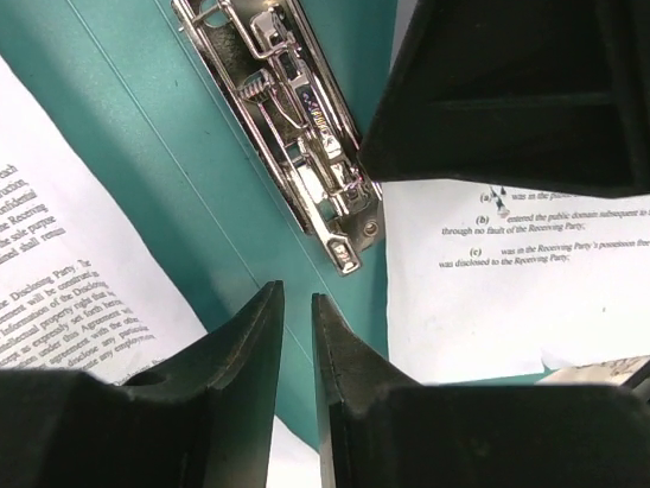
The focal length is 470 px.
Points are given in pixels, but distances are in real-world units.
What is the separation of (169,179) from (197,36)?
0.044 metres

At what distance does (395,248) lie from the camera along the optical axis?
0.564ft

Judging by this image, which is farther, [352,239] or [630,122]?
[352,239]

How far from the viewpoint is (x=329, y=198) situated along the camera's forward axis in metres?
0.158

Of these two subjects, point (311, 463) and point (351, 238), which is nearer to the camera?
point (351, 238)

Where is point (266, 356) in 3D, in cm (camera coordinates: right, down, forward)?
(-1.6, 3.1, 12.8)

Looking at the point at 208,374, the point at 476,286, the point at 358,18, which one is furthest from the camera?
the point at 476,286

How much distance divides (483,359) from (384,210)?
0.085 m

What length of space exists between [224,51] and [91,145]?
0.162 ft

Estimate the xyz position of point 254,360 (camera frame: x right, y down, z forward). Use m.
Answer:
(-0.016, 0.027, 0.107)

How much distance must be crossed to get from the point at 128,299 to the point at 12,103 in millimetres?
70

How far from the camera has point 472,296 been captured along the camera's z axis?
0.615 feet

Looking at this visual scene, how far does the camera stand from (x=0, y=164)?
0.134 m

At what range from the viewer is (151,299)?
0.160 meters

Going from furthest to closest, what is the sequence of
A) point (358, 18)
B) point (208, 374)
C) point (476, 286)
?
point (476, 286), point (358, 18), point (208, 374)

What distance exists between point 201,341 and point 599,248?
0.165m

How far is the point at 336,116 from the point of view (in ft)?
0.481

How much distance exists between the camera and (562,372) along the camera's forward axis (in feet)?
0.709

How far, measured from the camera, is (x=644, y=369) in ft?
0.750

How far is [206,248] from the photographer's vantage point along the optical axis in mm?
158

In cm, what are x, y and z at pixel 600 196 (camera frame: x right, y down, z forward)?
(6.2, -1.1, 10.5)

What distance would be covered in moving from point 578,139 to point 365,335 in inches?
4.20

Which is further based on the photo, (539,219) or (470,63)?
(539,219)
